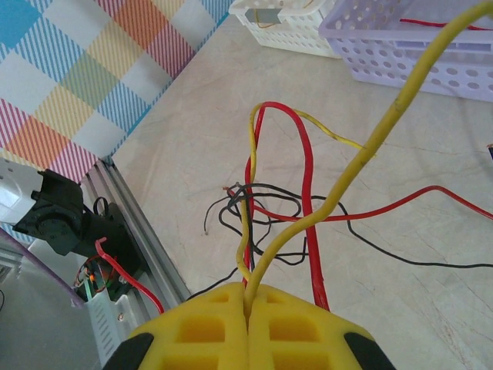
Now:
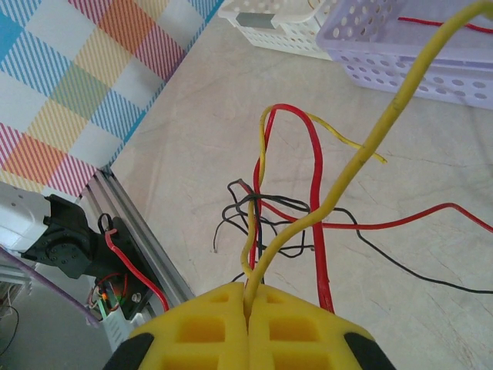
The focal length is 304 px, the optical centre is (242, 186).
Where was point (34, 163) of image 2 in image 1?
[37, 146]
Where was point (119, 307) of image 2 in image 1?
[105, 289]
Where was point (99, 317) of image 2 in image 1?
[84, 298]
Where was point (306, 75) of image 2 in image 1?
[308, 72]
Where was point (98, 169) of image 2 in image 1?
[99, 159]
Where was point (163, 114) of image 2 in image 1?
[168, 108]
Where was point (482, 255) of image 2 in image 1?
[468, 237]
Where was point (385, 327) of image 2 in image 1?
[369, 306]
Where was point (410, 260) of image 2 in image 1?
[397, 242]
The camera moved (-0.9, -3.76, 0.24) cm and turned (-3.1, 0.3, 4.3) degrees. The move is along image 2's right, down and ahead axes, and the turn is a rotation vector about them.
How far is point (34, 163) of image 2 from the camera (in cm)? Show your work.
Same point in image 1: (37, 146)
Lens distortion: small
Corrected for the turn = (37, 146) rotated by (3.1, -0.3, -4.3) degrees = (30, 145)
Shift in y = 145 - 163 = -18 px
Pixels from centre = 145 - 186 = -41 px
Depth = (focal length * move down - pixels from centre * move ahead) / shift = (304 * (-3.76) - (-41) * 0.24) / (-18) = (-1143.04 - (-9.84)) / (-18) = -1133.2 / (-18) = 63.0 cm
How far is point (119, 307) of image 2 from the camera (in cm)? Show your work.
Same point in image 1: (105, 289)
Lens distortion: small
Corrected for the turn = (105, 289) rotated by (3.1, -0.3, -4.3) degrees = (113, 281)
Shift in y = 281 - 307 = -26 px
Pixels from centre = 281 - 186 = 95 px
Depth = (focal length * move down - pixels from centre * move ahead) / shift = (304 * (-3.76) - 95 * 0.24) / (-26) = (-1143.04 - 22.8) / (-26) = -1165.84 / (-26) = 44.8 cm
